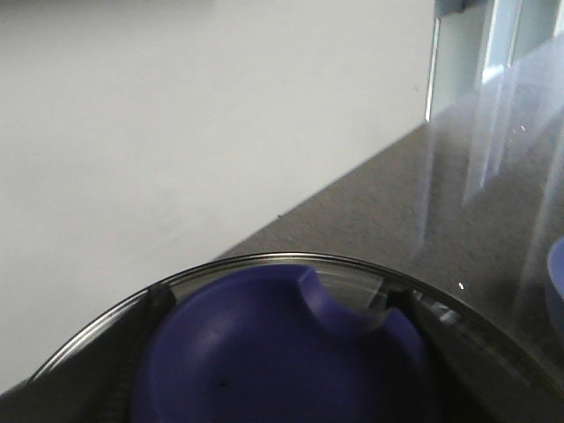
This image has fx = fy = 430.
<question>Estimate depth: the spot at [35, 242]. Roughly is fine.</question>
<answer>Approximately 12 inches.</answer>
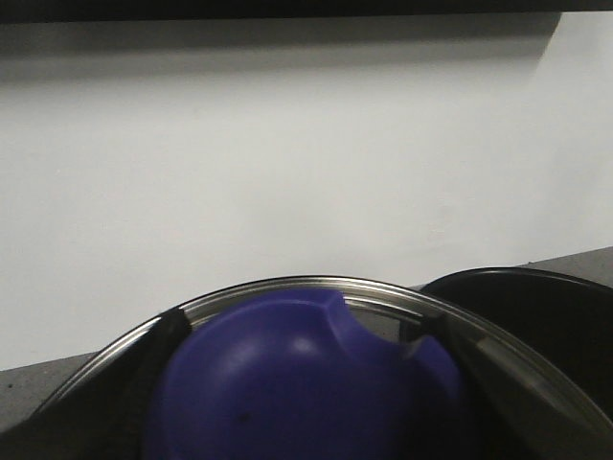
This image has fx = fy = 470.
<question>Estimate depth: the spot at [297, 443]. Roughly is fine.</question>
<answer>Approximately 4 inches.</answer>
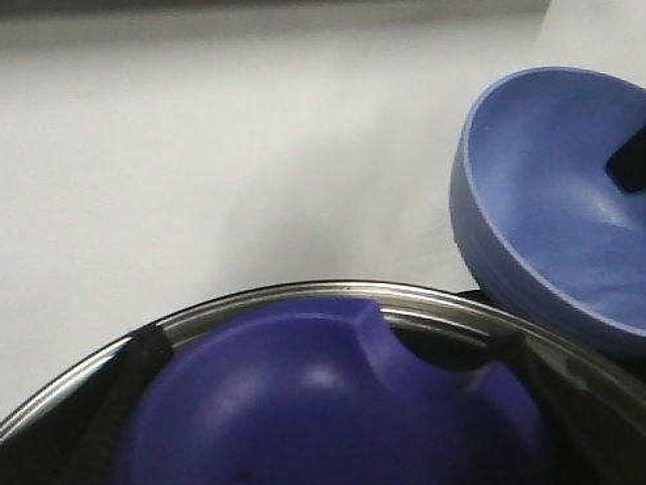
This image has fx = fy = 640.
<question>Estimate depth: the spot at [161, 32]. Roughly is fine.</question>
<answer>Approximately 15 inches.</answer>
